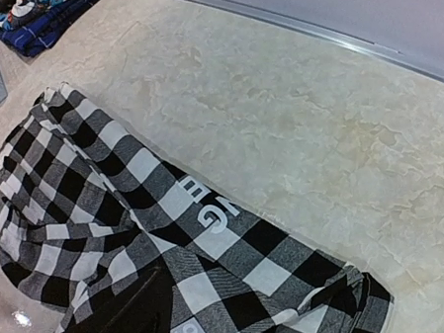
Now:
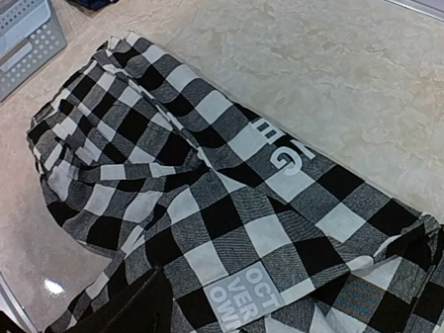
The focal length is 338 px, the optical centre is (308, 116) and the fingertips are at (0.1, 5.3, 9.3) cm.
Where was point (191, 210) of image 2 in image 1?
[129, 271]
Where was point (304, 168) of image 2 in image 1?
[229, 225]
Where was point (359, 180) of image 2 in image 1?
[283, 234]
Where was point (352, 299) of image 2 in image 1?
out of view
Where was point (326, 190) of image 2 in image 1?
[251, 246]
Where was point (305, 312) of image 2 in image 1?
out of view
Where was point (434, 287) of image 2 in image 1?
[360, 332]
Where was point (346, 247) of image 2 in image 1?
[272, 300]
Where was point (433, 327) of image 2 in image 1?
out of view
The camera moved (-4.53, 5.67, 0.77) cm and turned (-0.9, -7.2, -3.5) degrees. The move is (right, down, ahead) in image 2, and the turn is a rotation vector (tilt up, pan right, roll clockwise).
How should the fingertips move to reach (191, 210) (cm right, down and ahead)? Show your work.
In image 1: (129, 271)
Lens distortion: too large to triangulate
Estimated depth ≈ 32.3 cm
Right of the camera ≈ -12.0 cm
Down from the camera ≈ 9.7 cm
From the fingertips = (right, down, depth) - fingertips = (-12.0, 9.7, 32.3) - (0.1, 5.3, 9.3) = (-12.1, 4.4, 23.0) cm
Between the fingers? no
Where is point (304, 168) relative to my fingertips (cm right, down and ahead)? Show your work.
In image 1: (229, 225)
Lens distortion: too large to triangulate
Estimated depth ≈ 36.2 cm
Right of the camera = (x - centre x) * depth / focal length = (304 - 308) * 36.2 / 338 = -0.4 cm
Down from the camera = (y - centre y) * depth / focal length = (168 - 116) * 36.2 / 338 = 5.6 cm
From the fingertips = (right, down, depth) - fingertips = (-0.4, 5.6, 36.2) - (0.1, 5.3, 9.3) = (-0.5, 0.3, 26.9) cm
Between the fingers? no
